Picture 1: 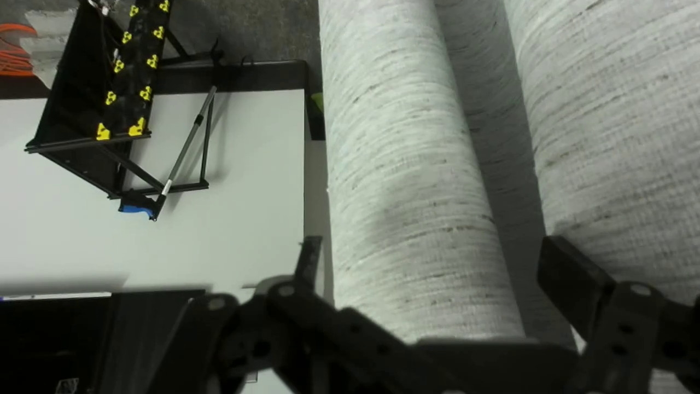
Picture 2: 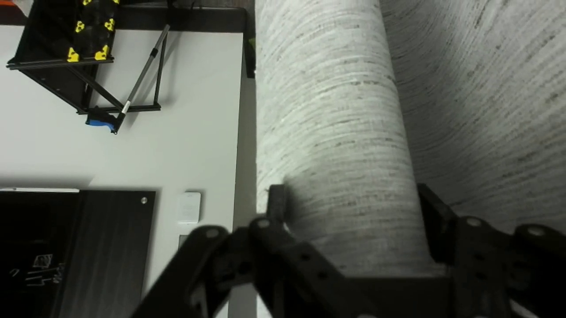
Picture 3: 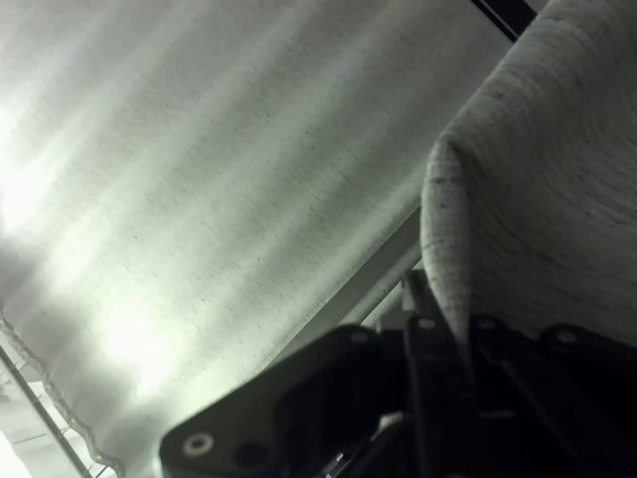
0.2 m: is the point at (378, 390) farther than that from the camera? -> No.
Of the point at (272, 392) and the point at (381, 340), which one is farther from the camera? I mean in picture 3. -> That would be the point at (381, 340).
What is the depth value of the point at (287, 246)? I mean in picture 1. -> Somewhere near 1.55 m.
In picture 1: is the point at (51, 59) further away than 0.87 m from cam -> Yes.
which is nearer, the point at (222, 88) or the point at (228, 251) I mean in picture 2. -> the point at (228, 251)
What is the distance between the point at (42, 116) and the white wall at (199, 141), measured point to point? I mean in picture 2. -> Just about 0.79 m.
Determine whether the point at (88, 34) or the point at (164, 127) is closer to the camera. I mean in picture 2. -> The point at (88, 34).
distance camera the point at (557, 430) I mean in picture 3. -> Roughly 0.08 m.
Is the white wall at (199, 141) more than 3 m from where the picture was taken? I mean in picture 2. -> No.
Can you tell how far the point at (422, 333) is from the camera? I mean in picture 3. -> The camera is 0.12 m from the point at (422, 333).
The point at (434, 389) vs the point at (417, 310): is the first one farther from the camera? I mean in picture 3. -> No.
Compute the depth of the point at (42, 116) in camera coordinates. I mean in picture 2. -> Depth: 1.61 m.
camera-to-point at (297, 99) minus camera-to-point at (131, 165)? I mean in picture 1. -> by 0.44 m
